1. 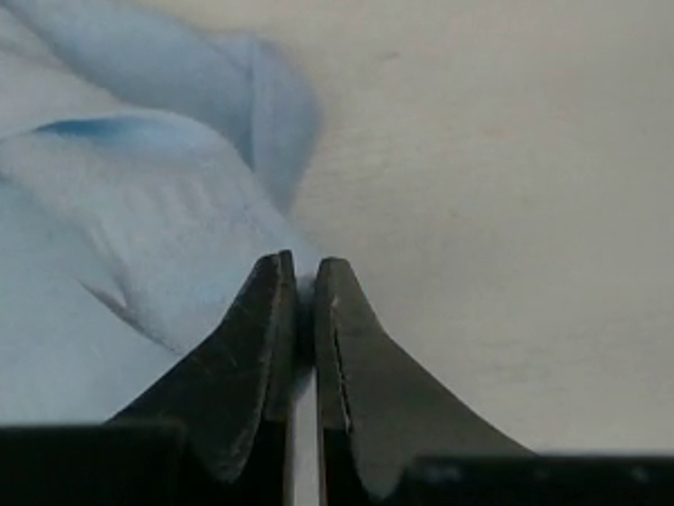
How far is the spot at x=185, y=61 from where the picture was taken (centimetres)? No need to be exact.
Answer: 33
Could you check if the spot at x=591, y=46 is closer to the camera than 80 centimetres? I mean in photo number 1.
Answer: yes
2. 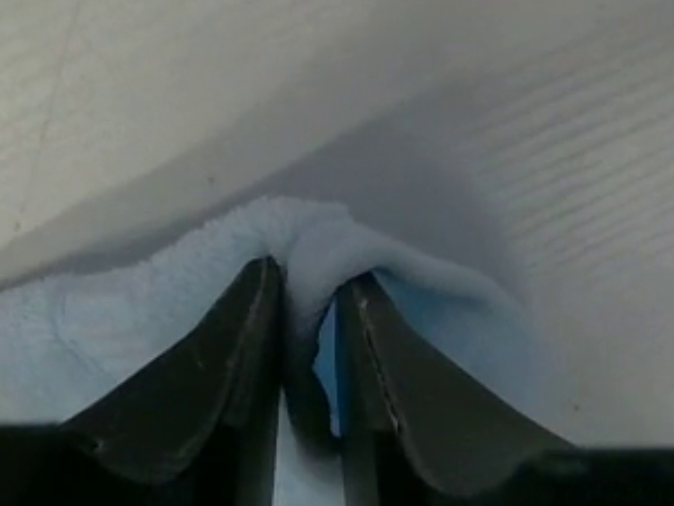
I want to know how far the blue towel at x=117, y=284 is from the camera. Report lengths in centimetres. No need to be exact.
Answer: 20
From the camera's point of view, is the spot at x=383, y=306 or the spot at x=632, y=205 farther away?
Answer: spot at x=632, y=205
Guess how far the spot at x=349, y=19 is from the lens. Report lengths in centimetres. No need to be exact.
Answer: 18
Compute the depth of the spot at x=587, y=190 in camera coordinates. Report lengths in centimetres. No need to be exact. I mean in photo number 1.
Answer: 33
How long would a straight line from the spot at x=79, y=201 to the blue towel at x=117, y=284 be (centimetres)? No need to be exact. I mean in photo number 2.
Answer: 2
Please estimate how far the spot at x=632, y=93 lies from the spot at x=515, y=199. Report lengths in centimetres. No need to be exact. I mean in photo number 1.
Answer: 6
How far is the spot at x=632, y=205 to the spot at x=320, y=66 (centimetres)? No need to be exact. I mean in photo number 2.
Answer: 7
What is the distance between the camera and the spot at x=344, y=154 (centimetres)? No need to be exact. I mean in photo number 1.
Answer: 33
